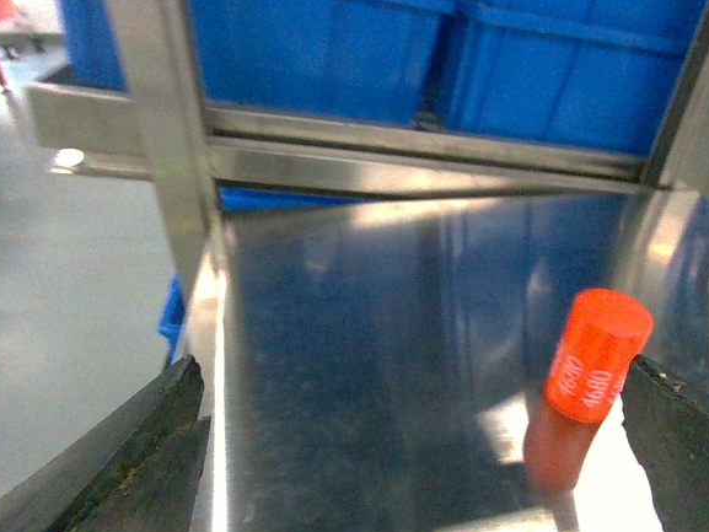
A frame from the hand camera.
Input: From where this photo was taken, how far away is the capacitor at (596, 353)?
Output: 30.2 centimeters
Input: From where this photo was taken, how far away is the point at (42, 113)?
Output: 55.7 centimeters
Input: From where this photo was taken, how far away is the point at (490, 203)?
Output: 60.6 centimeters
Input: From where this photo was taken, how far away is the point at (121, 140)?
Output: 58.1 centimeters
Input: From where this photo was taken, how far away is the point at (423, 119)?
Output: 71.3 centimeters
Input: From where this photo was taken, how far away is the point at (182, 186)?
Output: 57.0 centimeters
